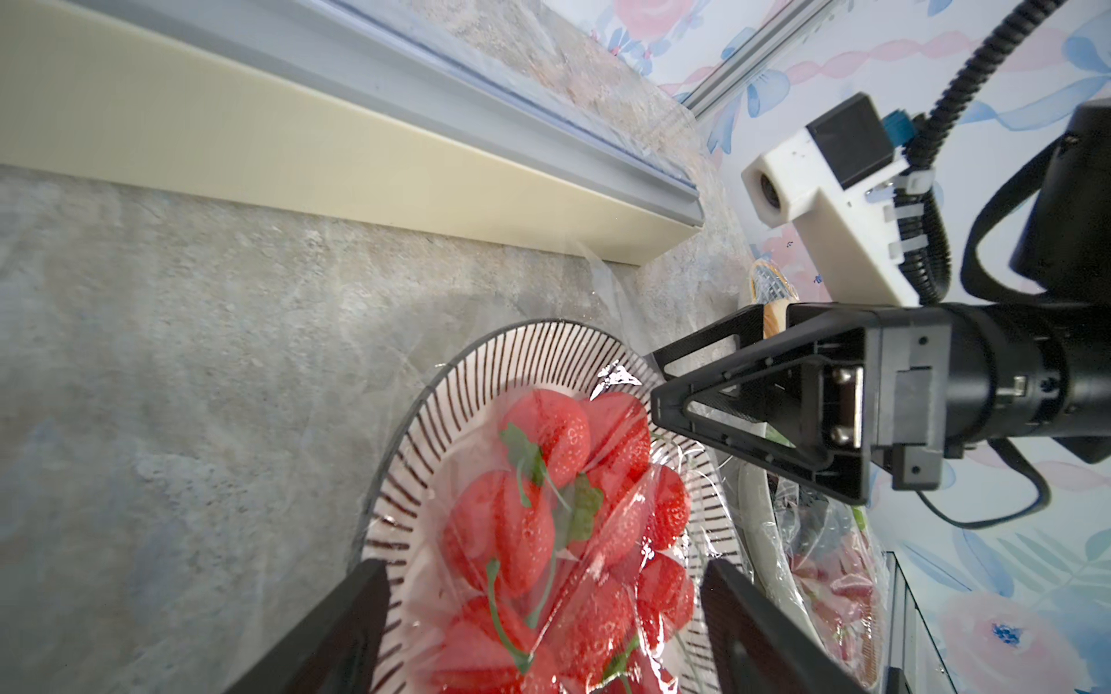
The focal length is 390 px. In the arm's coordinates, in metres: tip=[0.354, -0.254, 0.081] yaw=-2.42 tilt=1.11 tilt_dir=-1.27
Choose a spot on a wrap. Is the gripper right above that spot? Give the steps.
Wrap: at (601, 528)
Spot straight below the gripper: (468, 573)
Gap right in the image ≈ 0.049 m
Gap up in the image ≈ 0.014 m
Image right, in the arm's axes = (cos(yaw), sin(yaw)) = (cos(-2.42), sin(-2.42)) = (-0.751, -0.661)
Image up, in the arm's axes = (-sin(yaw), cos(yaw)) = (0.661, -0.751)
Move = gap right × image right + gap up × image up = 0.049 × (-0.751, -0.661) + 0.014 × (0.661, -0.751) = (-0.028, -0.043) m
New position = tip + move = (0.354, -0.254) + (-0.028, -0.043) = (0.326, -0.297) m
Length of the move = √((-0.028)² + (-0.043)²) = 0.051 m
Lined up (within 0.02 m)? 0.051 ≥ 0.02, so no
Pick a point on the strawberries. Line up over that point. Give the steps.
Strawberries: at (529, 510)
Spot straight below the gripper: (468, 573)
Gap right in the image ≈ 0.017 m
Gap up in the image ≈ 0.017 m
Image right, in the arm's axes = (cos(yaw), sin(yaw)) = (cos(-2.42), sin(-2.42)) = (-0.751, -0.661)
Image up, in the arm's axes = (-sin(yaw), cos(yaw)) = (0.661, -0.751)
Move = gap right × image right + gap up × image up = 0.017 × (-0.751, -0.661) + 0.017 × (0.661, -0.751) = (-0.002, -0.024) m
New position = tip + move = (0.354, -0.254) + (-0.002, -0.024) = (0.352, -0.278) m
Length of the move = √((-0.002)² + (-0.024)²) = 0.024 m
Lined up to begin with (within 0.02 m)? 0.024 ≥ 0.02, so no
